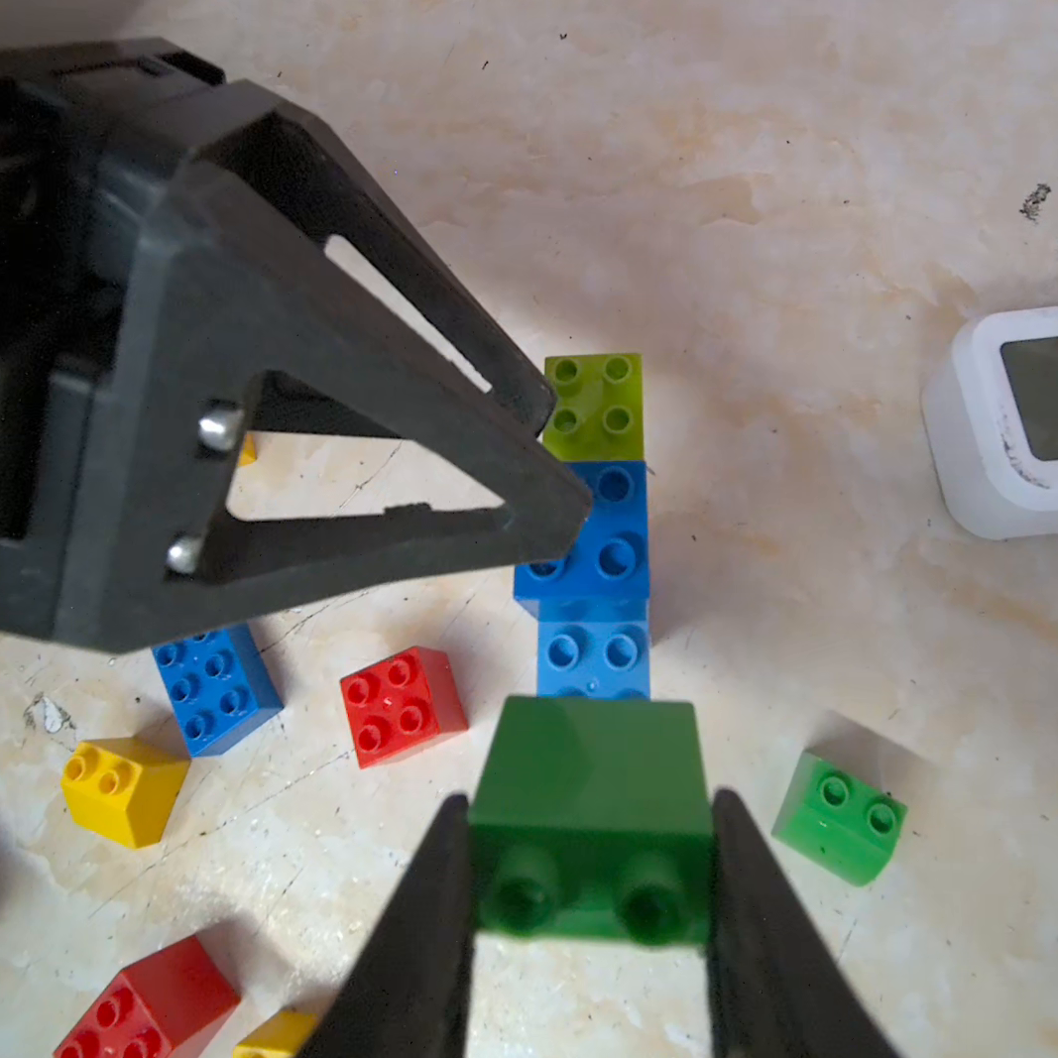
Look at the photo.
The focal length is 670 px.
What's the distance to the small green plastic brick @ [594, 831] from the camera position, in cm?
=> About 8.4 centimeters from the camera.
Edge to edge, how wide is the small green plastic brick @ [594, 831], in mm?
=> About 31 millimeters across.
